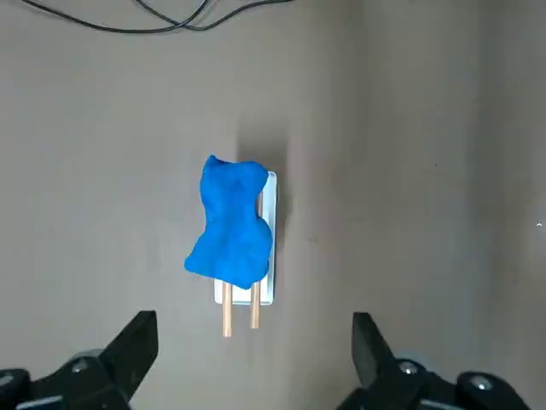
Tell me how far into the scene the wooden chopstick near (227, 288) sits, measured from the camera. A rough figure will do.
~49cm
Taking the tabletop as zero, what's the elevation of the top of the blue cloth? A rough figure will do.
~18cm
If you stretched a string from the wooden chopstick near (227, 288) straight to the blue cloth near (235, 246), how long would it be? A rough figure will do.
~9cm
